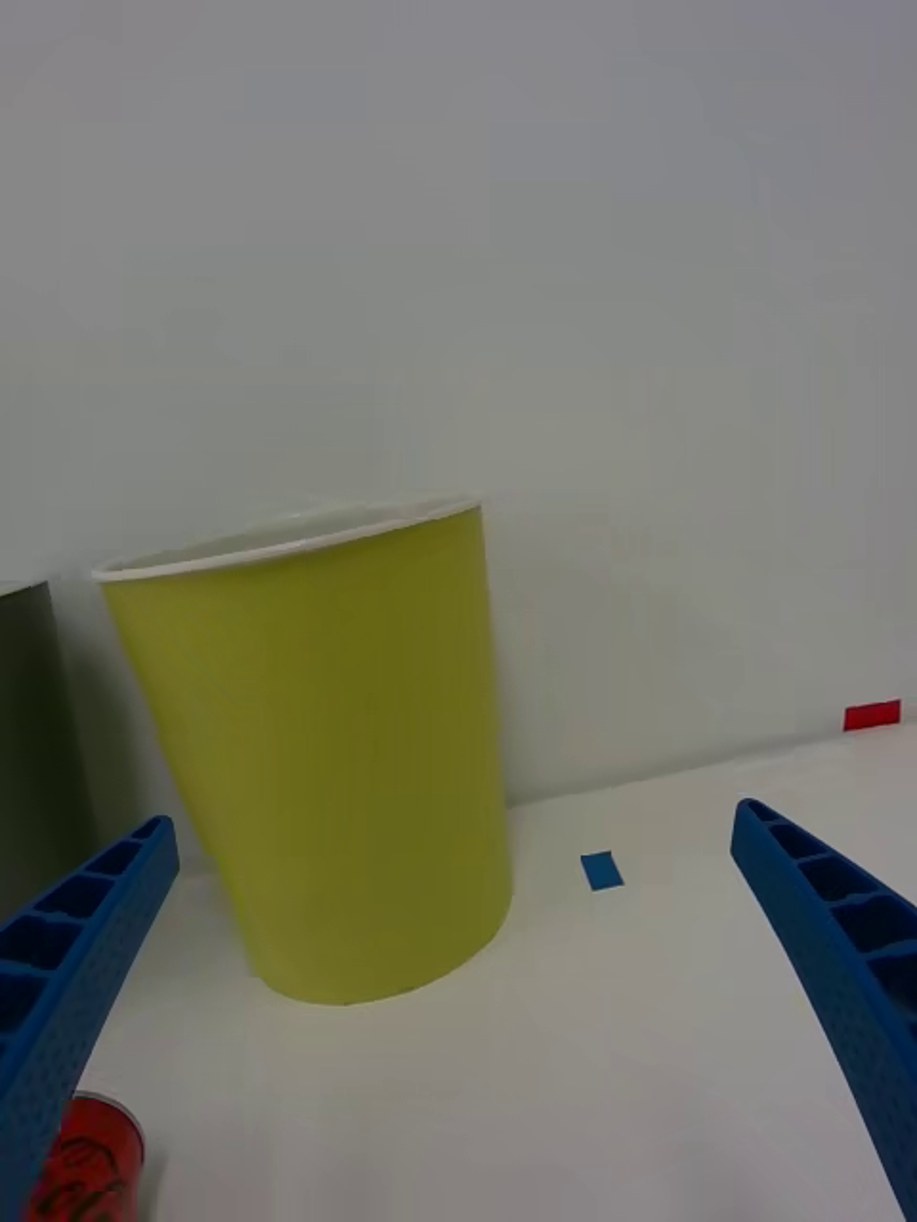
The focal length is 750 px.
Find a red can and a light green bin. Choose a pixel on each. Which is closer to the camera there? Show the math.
Red can: at (86, 1159), depth ~ 25.2 cm
Light green bin: at (325, 762), depth ~ 33.8 cm
Depths: 25.2 < 33.8
Answer: red can
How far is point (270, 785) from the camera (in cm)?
34.0
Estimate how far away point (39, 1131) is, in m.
0.092
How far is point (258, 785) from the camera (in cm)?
34.1
